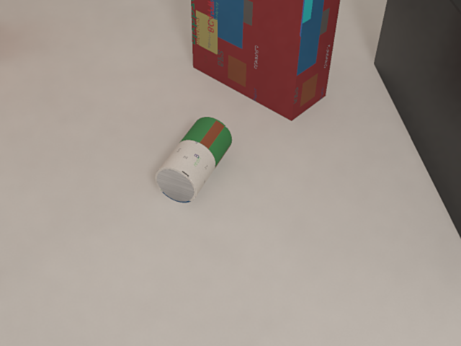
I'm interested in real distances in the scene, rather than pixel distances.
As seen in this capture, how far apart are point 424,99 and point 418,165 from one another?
0.040 meters

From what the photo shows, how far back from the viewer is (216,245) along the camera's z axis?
0.327 meters

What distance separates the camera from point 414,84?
382 mm

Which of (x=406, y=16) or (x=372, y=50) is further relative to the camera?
(x=372, y=50)

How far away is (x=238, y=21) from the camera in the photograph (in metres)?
0.391

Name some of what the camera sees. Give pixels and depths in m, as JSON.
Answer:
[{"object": "battery", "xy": [194, 160], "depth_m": 0.340}]

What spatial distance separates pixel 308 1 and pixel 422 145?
0.114 meters

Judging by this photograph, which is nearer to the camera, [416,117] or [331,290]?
[331,290]

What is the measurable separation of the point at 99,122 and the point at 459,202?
22.8 cm

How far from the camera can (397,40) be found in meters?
0.407

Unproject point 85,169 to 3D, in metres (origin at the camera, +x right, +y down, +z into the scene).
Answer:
(-0.088, -0.002, 0.369)

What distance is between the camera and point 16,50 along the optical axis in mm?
463

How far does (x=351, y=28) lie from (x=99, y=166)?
244 mm

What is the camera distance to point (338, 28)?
19.46 inches

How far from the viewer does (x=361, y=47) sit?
1.553 ft

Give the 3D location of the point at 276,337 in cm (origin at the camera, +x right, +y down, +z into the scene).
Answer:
(2.2, 7.8, 28.7)

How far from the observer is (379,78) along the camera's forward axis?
17.48 inches
